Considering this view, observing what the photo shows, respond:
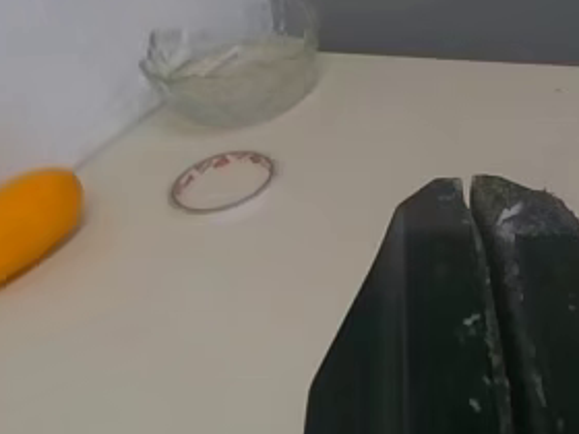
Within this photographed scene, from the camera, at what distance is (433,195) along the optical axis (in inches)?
3.41

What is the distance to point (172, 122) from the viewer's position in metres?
0.731

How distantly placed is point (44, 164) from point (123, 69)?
0.358 ft

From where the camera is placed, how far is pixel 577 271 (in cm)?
7.1

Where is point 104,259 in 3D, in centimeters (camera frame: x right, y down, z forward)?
(-12.5, 2.8, 58.9)

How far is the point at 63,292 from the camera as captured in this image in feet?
1.870

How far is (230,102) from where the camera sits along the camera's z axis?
684 millimetres

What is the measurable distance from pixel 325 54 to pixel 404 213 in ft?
2.361

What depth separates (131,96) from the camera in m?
0.739

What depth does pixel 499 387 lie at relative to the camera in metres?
0.063

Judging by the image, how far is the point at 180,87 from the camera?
0.684 metres

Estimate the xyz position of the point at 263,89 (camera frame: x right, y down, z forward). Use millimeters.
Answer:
(-21, -106, 685)

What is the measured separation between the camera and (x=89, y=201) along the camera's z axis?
0.657m

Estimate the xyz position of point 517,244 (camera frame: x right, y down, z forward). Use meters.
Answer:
(0.021, 0.003, 0.074)
